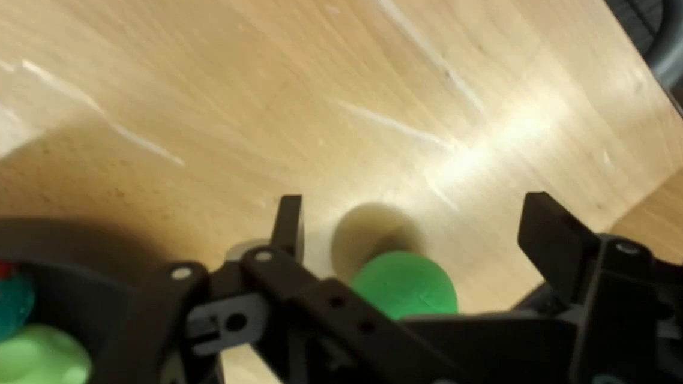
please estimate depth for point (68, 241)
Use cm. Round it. 23 centimeters
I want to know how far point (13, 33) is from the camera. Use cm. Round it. 19 centimeters
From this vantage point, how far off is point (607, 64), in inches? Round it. 9 inches
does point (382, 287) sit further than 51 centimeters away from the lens No
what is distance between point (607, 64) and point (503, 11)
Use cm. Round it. 7 centimeters
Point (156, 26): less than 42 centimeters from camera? Yes
